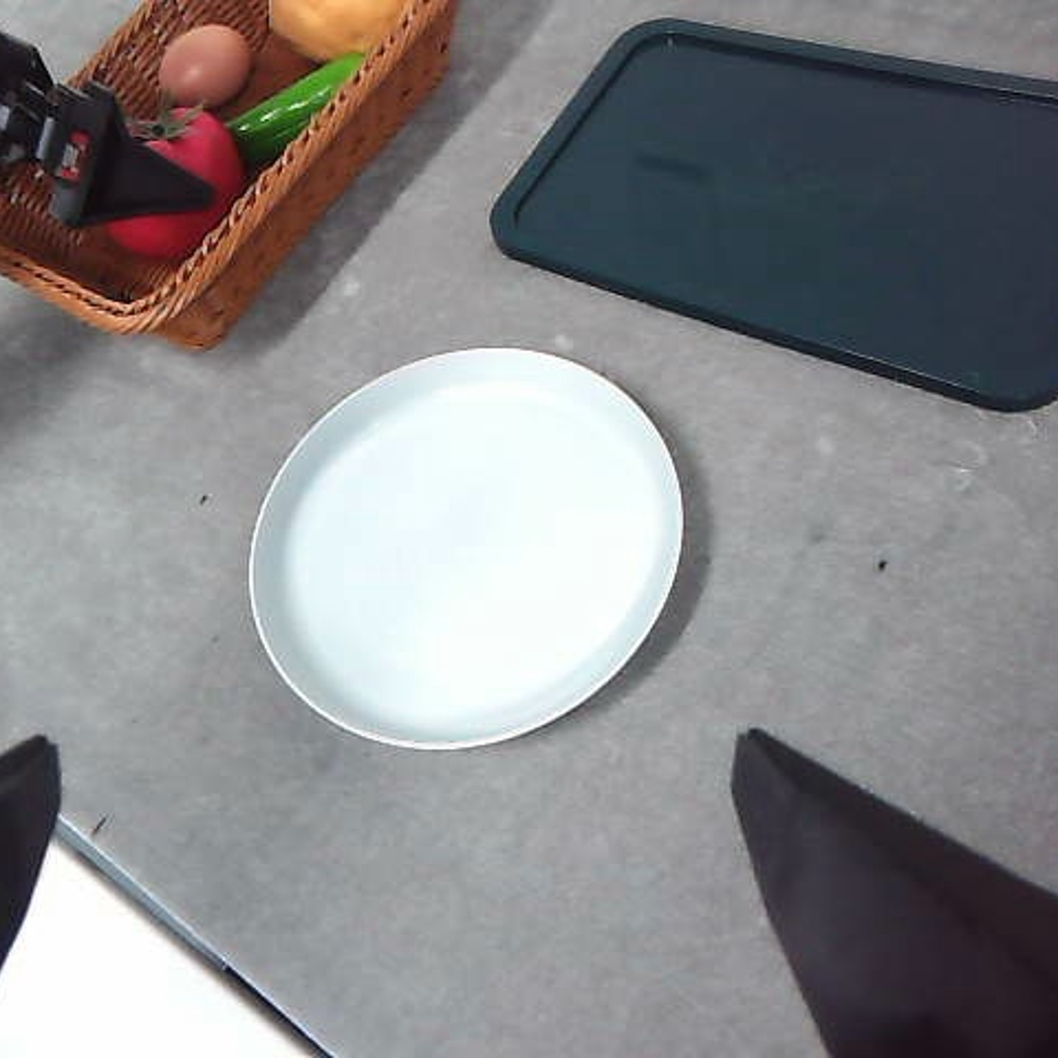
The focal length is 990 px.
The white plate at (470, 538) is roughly 0.18 metres across.
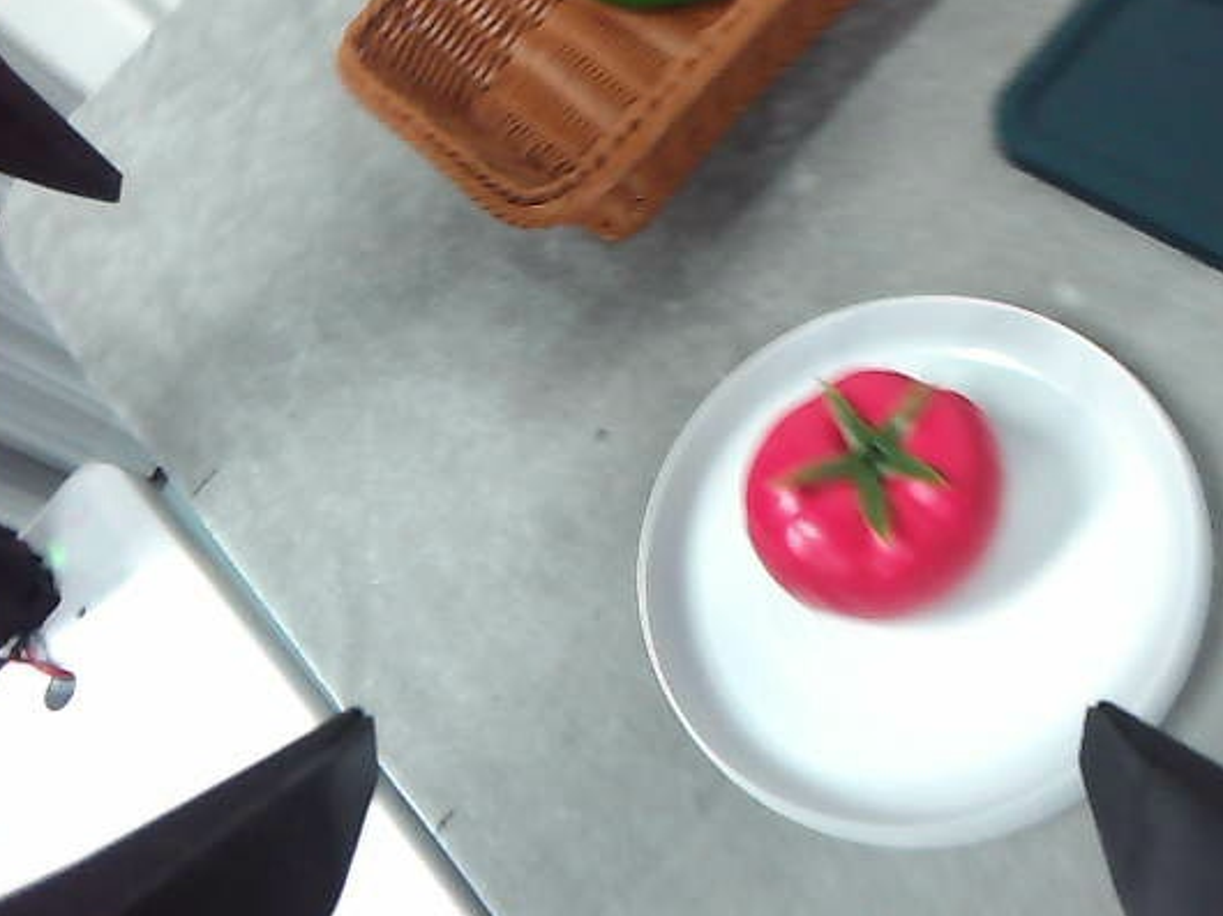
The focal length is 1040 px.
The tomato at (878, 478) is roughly 0.08 metres across.
